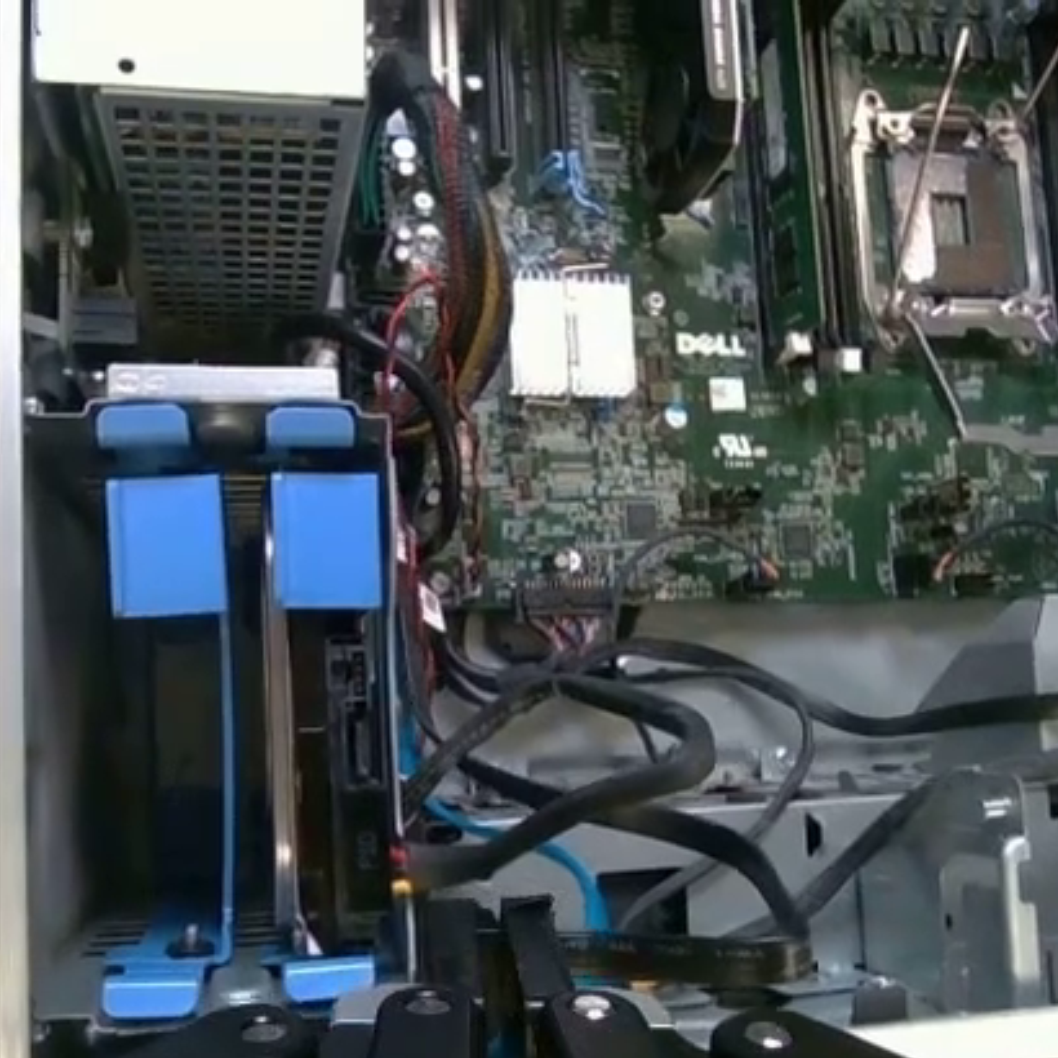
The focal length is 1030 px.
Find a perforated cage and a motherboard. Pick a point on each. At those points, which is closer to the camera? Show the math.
Perforated cage: at (236, 187), depth ~ 22.7 cm
Motherboard: at (832, 362), depth ~ 35.4 cm
Compare the depths: 22.7 < 35.4
Closer to the camera: perforated cage
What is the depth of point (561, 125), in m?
0.360
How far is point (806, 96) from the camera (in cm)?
37.0
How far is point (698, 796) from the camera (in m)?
0.276
